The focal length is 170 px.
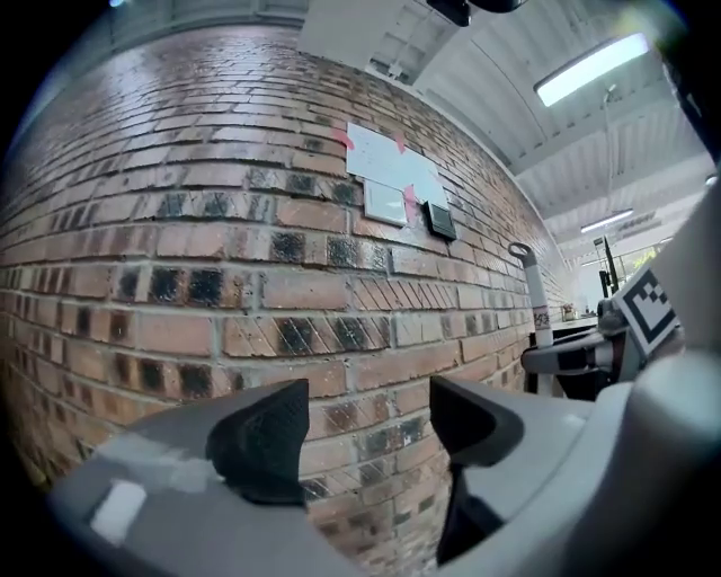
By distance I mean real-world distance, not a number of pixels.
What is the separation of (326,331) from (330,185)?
0.818 ft

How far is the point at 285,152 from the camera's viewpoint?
0.24 meters

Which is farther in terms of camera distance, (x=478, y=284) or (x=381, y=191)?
(x=478, y=284)

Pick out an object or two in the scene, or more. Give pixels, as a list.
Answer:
- handle (534,295)

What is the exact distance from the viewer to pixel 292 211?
0.763 feet

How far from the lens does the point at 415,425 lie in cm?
25.0

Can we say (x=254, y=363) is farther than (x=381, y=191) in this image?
No

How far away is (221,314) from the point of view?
17.1cm

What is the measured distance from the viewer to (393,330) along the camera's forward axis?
0.27 metres

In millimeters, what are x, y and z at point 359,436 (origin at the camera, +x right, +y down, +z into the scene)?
(-8, 213, 209)

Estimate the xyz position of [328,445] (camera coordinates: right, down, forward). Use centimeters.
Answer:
(-5.2, 21.4, 18.9)

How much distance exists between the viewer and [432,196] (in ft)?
1.28

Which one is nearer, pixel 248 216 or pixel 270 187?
pixel 248 216

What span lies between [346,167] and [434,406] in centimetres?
38.6

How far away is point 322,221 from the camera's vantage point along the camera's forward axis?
251 mm

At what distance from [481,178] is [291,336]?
3.293 feet

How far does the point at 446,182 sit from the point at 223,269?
61.1cm

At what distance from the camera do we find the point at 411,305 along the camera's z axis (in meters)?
0.29
